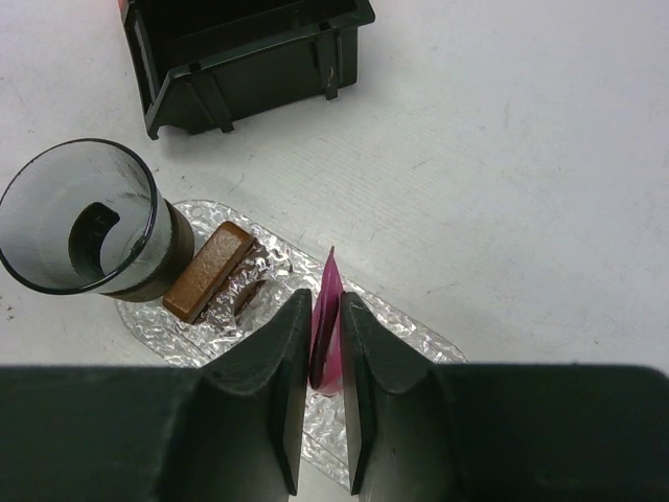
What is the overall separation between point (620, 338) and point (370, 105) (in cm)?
25.4

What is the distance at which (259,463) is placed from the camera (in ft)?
0.193

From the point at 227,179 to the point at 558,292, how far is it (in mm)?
263

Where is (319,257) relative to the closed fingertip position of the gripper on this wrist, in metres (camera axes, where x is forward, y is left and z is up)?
(0.158, 0.007, 0.013)

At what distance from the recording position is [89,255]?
256 mm

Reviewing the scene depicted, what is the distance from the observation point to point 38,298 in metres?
0.309

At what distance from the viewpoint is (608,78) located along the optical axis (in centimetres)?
33.8

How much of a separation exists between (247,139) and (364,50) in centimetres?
12.9

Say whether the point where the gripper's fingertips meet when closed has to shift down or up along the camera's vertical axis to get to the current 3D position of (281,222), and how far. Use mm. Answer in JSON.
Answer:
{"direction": "up", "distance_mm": 40}

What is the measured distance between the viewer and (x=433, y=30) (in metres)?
0.358

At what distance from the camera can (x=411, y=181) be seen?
1.052 feet

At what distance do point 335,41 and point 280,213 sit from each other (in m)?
0.128

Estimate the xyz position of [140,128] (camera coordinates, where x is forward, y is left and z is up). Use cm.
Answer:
(34.5, 16.2, 10.2)

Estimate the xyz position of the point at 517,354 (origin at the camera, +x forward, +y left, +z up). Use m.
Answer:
(0.282, -0.128, -0.072)

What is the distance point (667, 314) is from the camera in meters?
0.285

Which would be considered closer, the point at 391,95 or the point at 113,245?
the point at 113,245

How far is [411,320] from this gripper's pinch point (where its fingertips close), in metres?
0.155

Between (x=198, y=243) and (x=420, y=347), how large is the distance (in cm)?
18.0

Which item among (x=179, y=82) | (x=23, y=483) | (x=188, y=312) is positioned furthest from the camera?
(x=179, y=82)

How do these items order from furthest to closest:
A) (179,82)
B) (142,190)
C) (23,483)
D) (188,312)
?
(179,82), (142,190), (188,312), (23,483)

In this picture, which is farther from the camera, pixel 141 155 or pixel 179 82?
pixel 141 155

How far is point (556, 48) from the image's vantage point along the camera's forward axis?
1.141ft

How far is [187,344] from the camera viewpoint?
0.292 meters

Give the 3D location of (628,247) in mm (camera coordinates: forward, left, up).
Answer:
(299, -217, 2)

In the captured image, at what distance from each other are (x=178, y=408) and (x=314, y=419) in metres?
0.264

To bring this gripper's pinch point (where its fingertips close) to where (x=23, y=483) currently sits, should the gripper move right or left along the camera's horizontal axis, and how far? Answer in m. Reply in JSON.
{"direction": "left", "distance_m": 0.018}

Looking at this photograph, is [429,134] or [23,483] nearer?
[23,483]
